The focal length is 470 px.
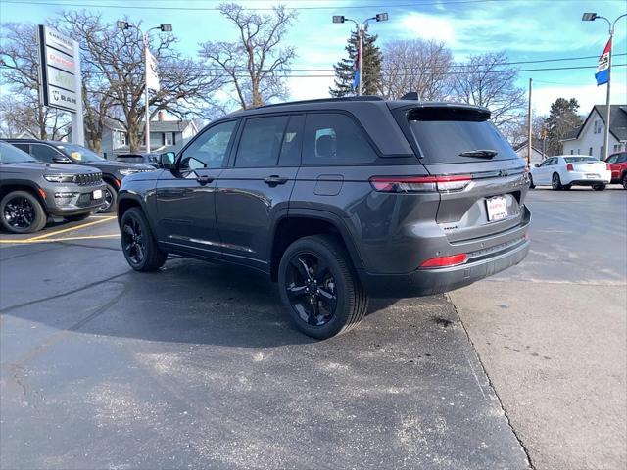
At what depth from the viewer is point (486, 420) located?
273 cm

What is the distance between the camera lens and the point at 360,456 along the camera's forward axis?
2.42 m

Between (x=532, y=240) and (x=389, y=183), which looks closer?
(x=389, y=183)

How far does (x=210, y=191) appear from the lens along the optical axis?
15.2 ft

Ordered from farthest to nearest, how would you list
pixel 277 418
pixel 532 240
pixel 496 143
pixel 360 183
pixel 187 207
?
pixel 532 240 > pixel 187 207 > pixel 496 143 > pixel 360 183 > pixel 277 418

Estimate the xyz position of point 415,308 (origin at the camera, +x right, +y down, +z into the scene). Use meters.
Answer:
(0.99, 0.72, 4.54)

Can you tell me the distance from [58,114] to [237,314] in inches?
2448

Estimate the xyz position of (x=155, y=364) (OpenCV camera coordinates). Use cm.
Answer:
(-116, 95, 344)

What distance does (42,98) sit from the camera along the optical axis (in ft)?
56.2

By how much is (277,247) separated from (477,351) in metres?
1.83

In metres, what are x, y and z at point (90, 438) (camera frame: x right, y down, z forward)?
(-1.23, 1.12, 2.59)

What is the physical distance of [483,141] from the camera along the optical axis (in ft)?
12.5

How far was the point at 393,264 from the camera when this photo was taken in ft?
10.6

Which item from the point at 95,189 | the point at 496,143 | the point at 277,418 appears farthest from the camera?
the point at 95,189

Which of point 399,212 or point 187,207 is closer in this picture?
point 399,212

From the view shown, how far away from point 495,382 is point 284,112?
8.99ft

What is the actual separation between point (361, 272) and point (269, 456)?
143 centimetres

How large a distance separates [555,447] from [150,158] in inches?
777

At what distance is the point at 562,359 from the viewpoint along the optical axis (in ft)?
11.6

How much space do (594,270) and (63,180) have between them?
8.94m

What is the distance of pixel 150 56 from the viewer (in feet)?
76.8

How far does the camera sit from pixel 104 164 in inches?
482

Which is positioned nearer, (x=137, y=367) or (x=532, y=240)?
(x=137, y=367)
